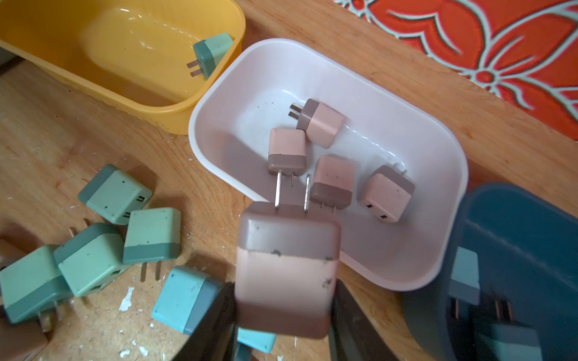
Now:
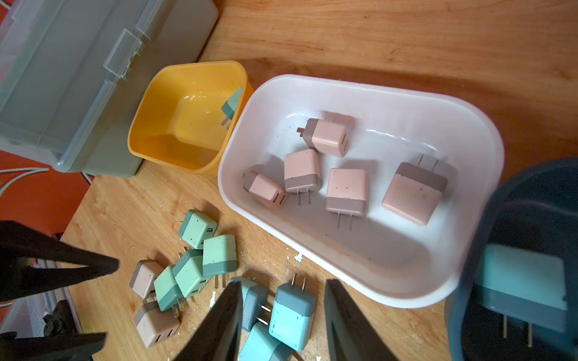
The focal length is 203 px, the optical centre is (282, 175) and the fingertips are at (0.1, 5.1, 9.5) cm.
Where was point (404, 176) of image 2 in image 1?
[386, 176]
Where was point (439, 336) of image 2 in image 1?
[391, 318]
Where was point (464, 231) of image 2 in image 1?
[438, 228]
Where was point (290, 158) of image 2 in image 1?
[278, 133]
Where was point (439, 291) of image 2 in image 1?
[426, 277]
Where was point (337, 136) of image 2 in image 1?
[336, 125]
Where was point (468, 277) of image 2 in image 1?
[446, 265]
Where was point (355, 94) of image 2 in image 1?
[361, 90]
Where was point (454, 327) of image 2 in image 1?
[442, 304]
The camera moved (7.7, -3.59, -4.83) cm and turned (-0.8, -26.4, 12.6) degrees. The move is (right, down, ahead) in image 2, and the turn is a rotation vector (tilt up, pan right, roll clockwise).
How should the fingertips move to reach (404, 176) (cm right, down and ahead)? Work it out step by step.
Same point in image 1: (386, 176)
Lens distortion: small
Without the rotation = (386, 176) rotated by (0.8, 26.4, -12.6) degrees = (551, 125)
Parallax in x = 551 - 404 = 147 px
Pixels from centre = 551 - 282 = 269 px
Depth = (focal length * move right - pixels from centre * move ahead) / parallax = (203 * 7.7 - 269 * (-4.83)) / 147 = (1563.1 - (-1299.27)) / 147 = 2862.37 / 147 = 19.5 cm
Right of the camera = (x - centre x) * depth / focal length = (404 - 282) * 19.5 / 203 = 11.7 cm
Down from the camera = (y - centre y) * depth / focal length = (176 - 175) * 19.5 / 203 = 0.1 cm
From the fingertips = (right, down, depth) - fingertips = (11.7, 0.1, 19.5) - (0.1, 5.1, 9.5) = (11.6, -5.0, 10.0) cm
If I closed now, would that point be between the fingertips? no
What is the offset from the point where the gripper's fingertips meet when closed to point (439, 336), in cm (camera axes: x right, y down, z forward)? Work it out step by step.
Same point in image 1: (391, 318)
Lens distortion: small
Without the rotation = (391, 318) rotated by (0.8, 26.4, -12.6) degrees = (621, 340)
Parallax in x = 621 - 439 = 182 px
Pixels from centre = 621 - 282 = 339 px
Depth = (focal length * move right - pixels from centre * move ahead) / parallax = (203 * 7.7 - 339 * (-4.83)) / 182 = (1563.1 - (-1637.37)) / 182 = 3200.47 / 182 = 17.6 cm
Right of the camera ≈ 13.7 cm
Down from the camera ≈ 13.0 cm
From the fingertips = (right, down, depth) - fingertips = (13.7, 13.0, 17.6) - (0.1, 5.1, 9.5) = (13.6, 7.9, 8.1) cm
If I closed now, would that point be between the fingertips? no
